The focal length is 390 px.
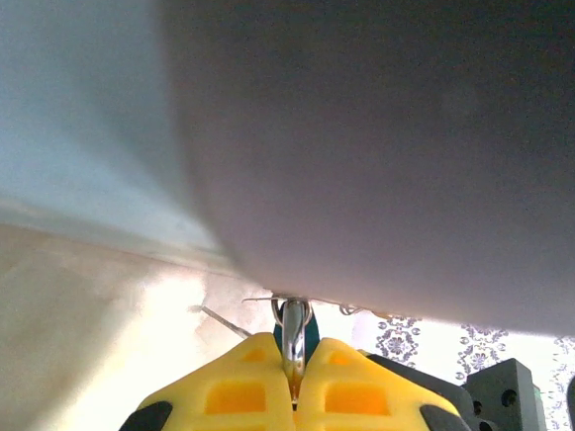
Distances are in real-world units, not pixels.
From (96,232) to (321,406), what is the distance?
0.201 ft

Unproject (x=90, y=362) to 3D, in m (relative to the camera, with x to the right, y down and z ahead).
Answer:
(-0.047, 0.035, 0.091)

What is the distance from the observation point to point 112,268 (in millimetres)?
95

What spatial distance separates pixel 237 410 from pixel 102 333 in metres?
0.04

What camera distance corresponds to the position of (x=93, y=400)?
0.09 m

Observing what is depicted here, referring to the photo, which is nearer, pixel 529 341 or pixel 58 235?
pixel 58 235

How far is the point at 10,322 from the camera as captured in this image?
0.07 meters

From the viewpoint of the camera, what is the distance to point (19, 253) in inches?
2.83

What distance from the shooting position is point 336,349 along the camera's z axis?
85 mm

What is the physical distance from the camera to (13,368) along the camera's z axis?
0.239 feet

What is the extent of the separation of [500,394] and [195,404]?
0.13 metres

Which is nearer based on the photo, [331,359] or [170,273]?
[331,359]

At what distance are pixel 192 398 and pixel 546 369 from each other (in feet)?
2.29

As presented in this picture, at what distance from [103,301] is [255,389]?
0.05 m

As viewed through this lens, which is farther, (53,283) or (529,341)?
(529,341)

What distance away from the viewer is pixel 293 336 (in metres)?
0.08

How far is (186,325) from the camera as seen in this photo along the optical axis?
0.13 m

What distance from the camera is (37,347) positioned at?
0.254 feet

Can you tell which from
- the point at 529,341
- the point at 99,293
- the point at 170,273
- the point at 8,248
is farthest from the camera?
the point at 529,341

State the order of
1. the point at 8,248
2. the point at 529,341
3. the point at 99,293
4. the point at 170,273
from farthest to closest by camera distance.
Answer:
the point at 529,341, the point at 170,273, the point at 99,293, the point at 8,248

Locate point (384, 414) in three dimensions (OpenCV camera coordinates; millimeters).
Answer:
(16, 34, 65)

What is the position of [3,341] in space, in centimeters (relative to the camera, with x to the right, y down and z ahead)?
(-5.2, 2.3, 7.1)
